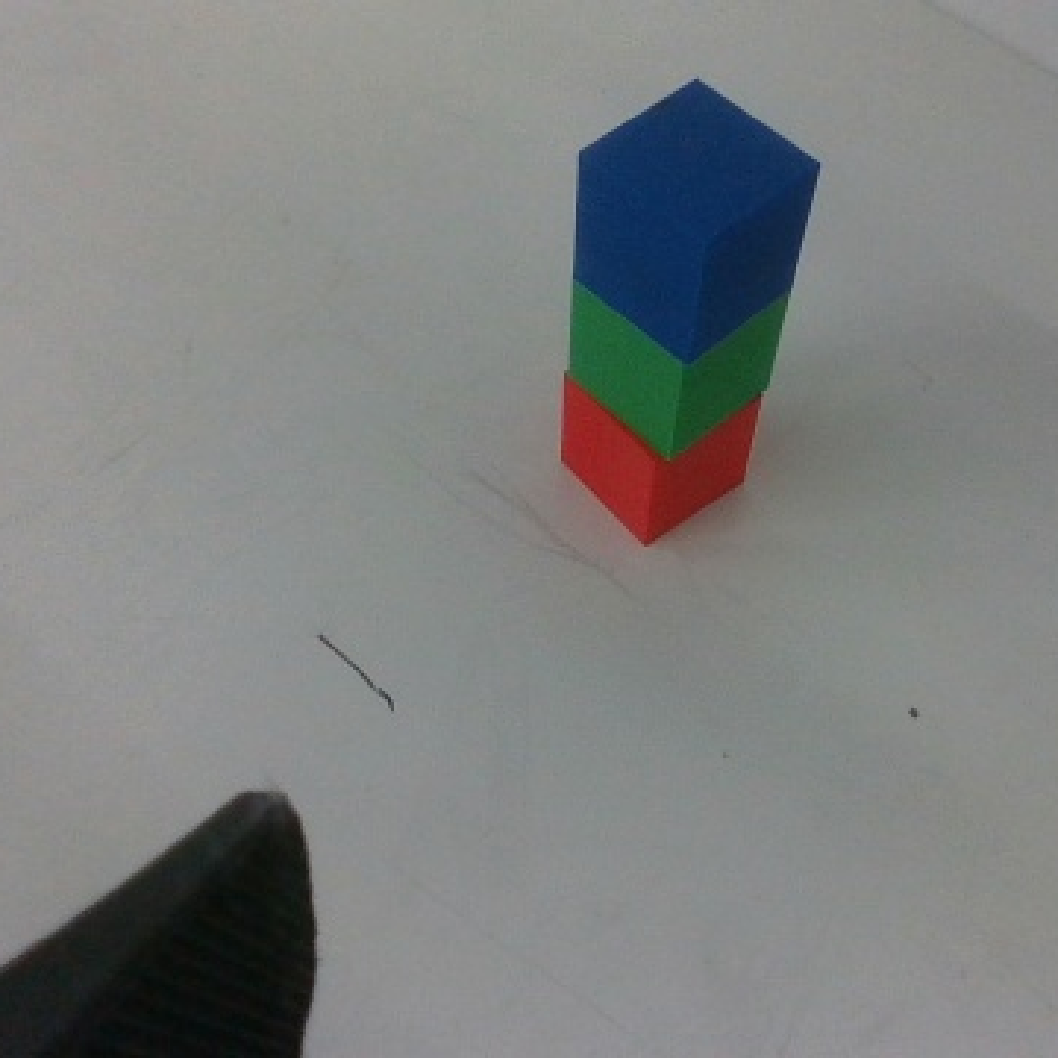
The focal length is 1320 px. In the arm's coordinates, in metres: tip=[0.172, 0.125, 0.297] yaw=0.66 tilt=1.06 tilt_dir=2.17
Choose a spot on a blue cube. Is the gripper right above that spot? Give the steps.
Blue cube: at (697, 180)
Where the gripper would land: below the picture
Error right in the picture ≈ 0.020 m
Error up in the picture ≈ 0.263 m
Picture right, in the arm's axes = (cos(yaw), sin(yaw)) = (cos(0.66), sin(0.66)) = (0.790, 0.613)
Picture up, in the arm's axes = (-sin(yaw), cos(yaw)) = (-0.613, 0.790)
Move = error right × picture right + error up × picture up = 0.020 × (0.790, 0.613) + 0.263 × (-0.613, 0.790) = (-0.145, 0.220) m
Target = tip + move = (0.172, 0.125) + (-0.145, 0.220) = (0.027, 0.345) m
Length of the move = √((-0.145)² + 0.220²) = 0.263 m
Lined up (within 0.02 m)? 0.263 ≥ 0.02, so no
